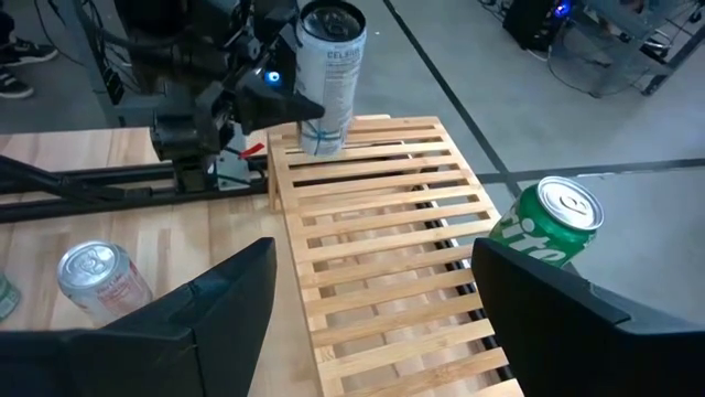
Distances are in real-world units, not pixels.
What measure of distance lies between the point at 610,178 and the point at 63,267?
2647mm

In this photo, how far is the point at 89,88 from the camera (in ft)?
6.33

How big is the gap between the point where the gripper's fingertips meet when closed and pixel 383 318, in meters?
0.24

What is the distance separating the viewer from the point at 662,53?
9.705ft

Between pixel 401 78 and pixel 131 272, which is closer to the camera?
pixel 131 272

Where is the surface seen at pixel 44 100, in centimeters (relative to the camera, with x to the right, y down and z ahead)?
(-156.7, -48.3, 181.5)

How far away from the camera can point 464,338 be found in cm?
32.8

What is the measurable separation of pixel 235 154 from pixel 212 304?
58.0 centimetres

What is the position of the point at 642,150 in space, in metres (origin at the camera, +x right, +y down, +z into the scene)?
(2.019, -0.309, 2.450)

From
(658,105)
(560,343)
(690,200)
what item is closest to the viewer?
(560,343)

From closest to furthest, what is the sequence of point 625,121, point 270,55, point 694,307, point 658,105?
point 270,55
point 694,307
point 625,121
point 658,105

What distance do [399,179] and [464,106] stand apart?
221.3 centimetres

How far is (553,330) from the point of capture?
0.237ft

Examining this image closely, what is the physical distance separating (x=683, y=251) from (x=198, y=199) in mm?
2417

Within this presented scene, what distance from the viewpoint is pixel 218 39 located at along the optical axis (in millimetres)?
322

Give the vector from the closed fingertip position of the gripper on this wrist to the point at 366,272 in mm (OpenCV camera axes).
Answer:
(5, 58, 245)

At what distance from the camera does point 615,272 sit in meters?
1.72

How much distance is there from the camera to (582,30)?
3071 mm

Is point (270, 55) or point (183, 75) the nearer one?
point (183, 75)

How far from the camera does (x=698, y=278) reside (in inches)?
69.96

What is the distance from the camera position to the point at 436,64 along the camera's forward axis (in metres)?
2.77

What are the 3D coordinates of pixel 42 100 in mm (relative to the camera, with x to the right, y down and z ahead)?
(-1576, -482, 1812)

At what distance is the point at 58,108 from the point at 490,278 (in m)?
2.33

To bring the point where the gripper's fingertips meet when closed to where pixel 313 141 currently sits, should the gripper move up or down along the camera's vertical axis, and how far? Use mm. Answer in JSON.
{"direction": "up", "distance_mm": 75}

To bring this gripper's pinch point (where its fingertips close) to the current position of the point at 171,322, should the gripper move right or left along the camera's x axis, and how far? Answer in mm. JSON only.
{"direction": "left", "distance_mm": 41}

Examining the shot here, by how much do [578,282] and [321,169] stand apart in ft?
1.21

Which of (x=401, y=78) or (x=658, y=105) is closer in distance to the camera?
(x=401, y=78)
